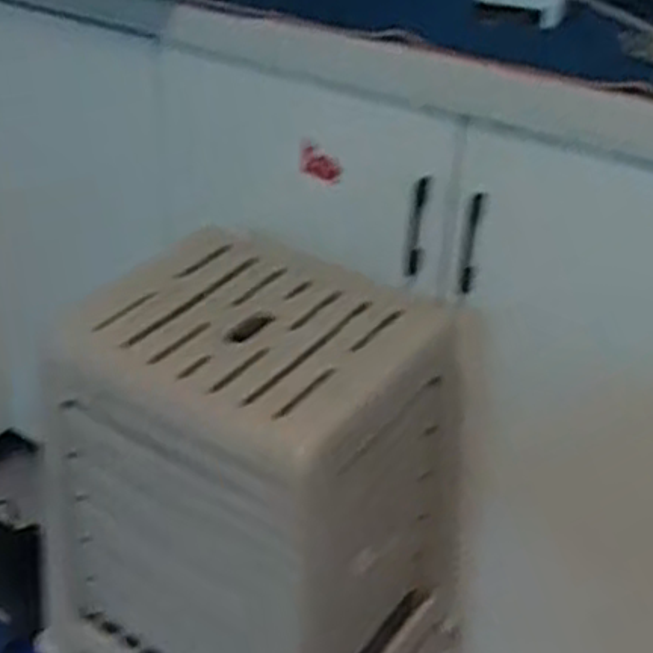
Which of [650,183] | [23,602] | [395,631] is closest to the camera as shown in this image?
[650,183]

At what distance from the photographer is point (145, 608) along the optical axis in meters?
1.15

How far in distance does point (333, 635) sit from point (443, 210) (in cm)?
46.0

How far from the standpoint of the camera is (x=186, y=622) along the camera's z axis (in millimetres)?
1124

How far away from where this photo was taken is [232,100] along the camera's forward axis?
1380 mm

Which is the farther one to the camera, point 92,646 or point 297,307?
point 92,646

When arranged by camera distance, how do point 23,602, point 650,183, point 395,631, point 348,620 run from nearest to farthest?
1. point 650,183
2. point 348,620
3. point 395,631
4. point 23,602

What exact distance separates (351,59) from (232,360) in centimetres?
33.3

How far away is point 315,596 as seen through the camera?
101.9cm

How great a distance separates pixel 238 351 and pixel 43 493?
930 mm

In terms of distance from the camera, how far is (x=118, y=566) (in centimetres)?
114.2

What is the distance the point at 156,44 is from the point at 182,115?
0.21 meters

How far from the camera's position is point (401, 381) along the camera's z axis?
0.95 metres

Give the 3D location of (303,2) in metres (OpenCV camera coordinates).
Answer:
(-0.026, -0.350, 1.088)

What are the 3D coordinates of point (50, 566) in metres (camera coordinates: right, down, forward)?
(-0.463, 0.402, 1.680)

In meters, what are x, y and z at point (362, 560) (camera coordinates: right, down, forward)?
(0.035, 0.238, 1.042)

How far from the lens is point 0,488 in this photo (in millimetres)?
1809

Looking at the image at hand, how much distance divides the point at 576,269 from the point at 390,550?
356mm

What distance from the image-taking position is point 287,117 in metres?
1.38

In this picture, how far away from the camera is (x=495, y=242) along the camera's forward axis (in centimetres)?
108.8

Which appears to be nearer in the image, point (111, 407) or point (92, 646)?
point (111, 407)

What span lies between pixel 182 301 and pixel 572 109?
439 mm
